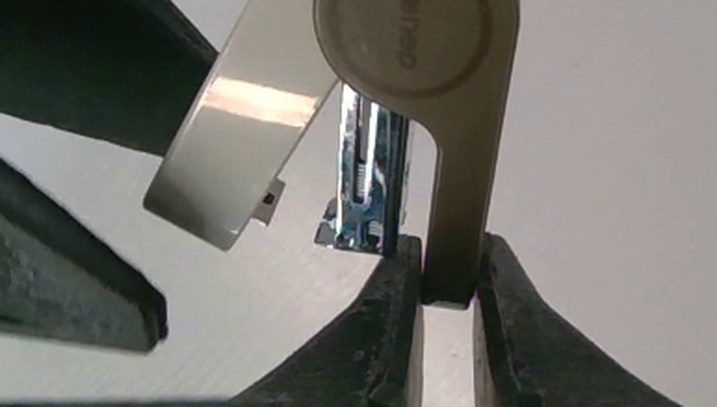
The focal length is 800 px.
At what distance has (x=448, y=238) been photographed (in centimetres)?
11.8

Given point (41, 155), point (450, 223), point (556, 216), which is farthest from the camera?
point (41, 155)

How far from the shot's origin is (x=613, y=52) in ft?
0.758

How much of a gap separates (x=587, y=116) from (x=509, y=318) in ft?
0.503

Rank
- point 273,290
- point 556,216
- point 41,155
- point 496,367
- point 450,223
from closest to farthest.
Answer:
point 496,367
point 450,223
point 556,216
point 273,290
point 41,155

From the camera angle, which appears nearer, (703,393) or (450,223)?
(450,223)

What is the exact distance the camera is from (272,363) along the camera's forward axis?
31.0 cm

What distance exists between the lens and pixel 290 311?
30.2 centimetres

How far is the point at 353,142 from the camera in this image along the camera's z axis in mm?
121

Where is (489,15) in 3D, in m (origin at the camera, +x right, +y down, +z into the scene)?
(0.017, -0.024, 0.098)

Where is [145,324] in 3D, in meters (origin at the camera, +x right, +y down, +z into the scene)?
(-0.030, 0.017, 0.120)

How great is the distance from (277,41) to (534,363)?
0.055m

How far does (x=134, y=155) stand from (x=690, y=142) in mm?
210

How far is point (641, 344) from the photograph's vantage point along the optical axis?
241 millimetres

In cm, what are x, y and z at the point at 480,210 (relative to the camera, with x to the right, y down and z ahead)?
(1.8, 0.1, 11.5)

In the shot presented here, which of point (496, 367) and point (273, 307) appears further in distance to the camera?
point (273, 307)

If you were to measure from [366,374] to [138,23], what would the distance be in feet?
0.278

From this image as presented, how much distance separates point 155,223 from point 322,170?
8.0 cm

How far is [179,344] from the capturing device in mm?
330

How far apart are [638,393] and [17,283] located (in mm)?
85

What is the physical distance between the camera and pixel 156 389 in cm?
33.9

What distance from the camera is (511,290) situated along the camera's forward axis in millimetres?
110

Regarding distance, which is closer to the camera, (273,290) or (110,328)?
(110,328)
